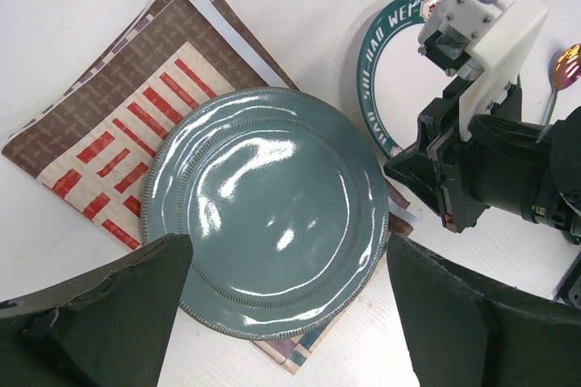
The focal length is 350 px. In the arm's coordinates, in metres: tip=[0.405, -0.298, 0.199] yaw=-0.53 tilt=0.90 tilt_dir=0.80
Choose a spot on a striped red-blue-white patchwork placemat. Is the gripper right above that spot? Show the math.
Striped red-blue-white patchwork placemat: at (103, 137)
Going straight down, the gripper lands at: (234, 225)
Gap right in the image ≈ -0.106 m
Gap up in the image ≈ 0.075 m
Image right, in the arm's axes = (cos(yaw), sin(yaw)) = (cos(-0.53), sin(-0.53)) = (0.863, -0.506)
Image up, in the arm's axes = (-sin(yaw), cos(yaw)) = (0.506, 0.863)
Move = gap right × image right + gap up × image up = -0.106 × (0.863, -0.506) + 0.075 × (0.506, 0.863) = (-0.054, 0.118) m
Goal = tip + move = (0.405, -0.298) + (-0.054, 0.118) = (0.351, -0.180) m
Length of the move = √((-0.054)² + 0.118²) = 0.130 m
Lined up (within 0.02 m)? 0.130 ≥ 0.02, so no
